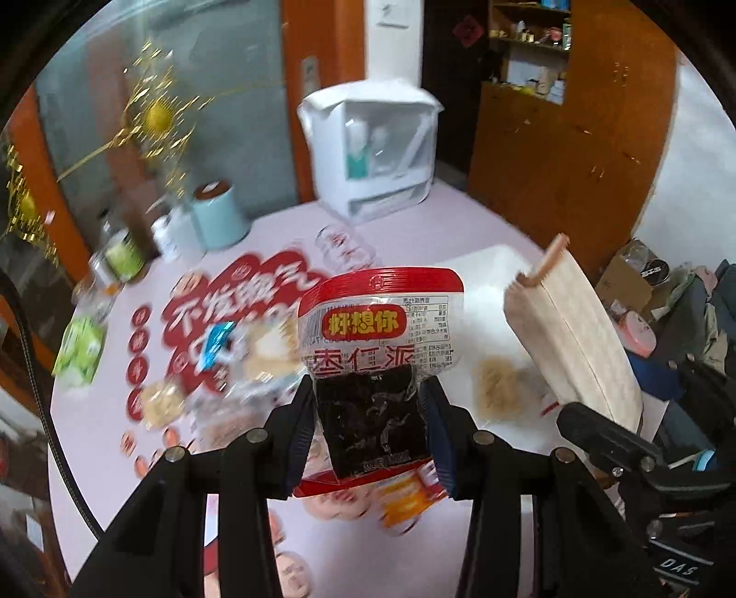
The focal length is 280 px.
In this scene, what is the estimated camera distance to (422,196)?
65.5 cm

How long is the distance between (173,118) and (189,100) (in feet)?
0.17

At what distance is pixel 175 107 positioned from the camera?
0.37 metres

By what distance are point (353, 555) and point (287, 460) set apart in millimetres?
264

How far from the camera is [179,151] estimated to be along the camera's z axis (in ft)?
1.48

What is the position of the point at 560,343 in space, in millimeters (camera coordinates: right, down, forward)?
(85, 14, 102)

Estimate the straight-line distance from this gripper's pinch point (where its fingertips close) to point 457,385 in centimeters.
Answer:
25.7

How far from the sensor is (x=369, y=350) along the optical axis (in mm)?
109

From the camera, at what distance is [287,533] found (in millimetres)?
231

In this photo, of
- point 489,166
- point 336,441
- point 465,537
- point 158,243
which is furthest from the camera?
point 489,166

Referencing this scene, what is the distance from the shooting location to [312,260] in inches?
20.73

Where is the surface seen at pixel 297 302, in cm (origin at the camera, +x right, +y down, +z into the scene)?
(-11.2, -1.6, 45.5)

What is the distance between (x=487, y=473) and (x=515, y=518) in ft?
0.05

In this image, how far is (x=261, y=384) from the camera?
311mm

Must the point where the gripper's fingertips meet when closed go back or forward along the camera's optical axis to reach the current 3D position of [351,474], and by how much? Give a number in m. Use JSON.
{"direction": "back", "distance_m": 0.034}

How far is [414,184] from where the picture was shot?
59.1cm

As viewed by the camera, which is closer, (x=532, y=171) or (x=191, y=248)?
(x=191, y=248)

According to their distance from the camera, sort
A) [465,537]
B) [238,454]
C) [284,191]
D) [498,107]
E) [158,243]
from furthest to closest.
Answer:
[498,107], [284,191], [158,243], [465,537], [238,454]

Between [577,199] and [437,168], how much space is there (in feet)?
5.64

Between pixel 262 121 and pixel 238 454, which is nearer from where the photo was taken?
pixel 238 454

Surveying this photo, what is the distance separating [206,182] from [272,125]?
206mm

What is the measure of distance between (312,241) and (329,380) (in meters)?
0.50

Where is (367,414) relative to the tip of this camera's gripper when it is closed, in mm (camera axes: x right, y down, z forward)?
(1, 4, -28)

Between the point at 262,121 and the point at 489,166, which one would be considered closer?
the point at 262,121

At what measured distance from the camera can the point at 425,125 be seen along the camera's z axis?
1.673 feet

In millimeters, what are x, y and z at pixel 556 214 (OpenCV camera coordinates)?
(1276, -656, 1499)

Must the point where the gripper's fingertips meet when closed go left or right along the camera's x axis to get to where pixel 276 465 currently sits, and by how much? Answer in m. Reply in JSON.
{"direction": "left", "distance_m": 0.024}
